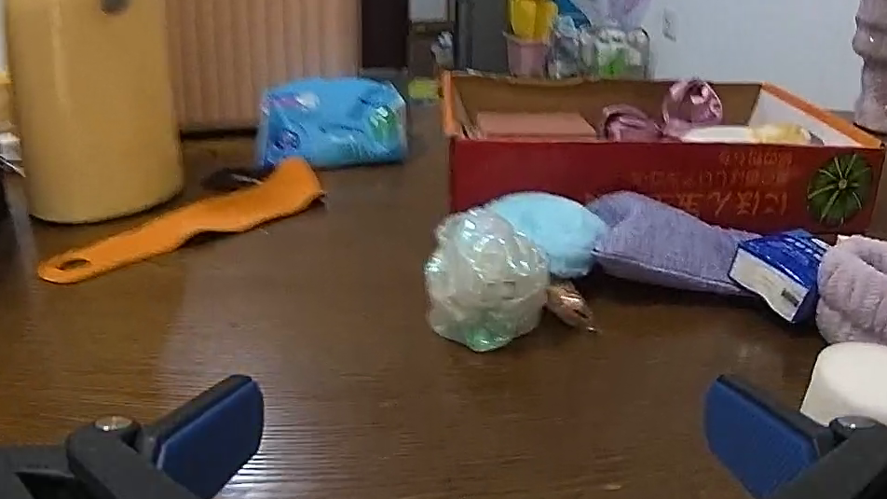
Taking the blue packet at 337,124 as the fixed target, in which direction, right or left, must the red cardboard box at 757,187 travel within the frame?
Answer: left
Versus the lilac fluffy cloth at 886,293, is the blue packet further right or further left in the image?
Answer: left
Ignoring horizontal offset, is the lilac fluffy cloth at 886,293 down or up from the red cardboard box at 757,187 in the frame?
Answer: down
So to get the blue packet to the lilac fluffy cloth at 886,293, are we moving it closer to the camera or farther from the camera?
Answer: closer
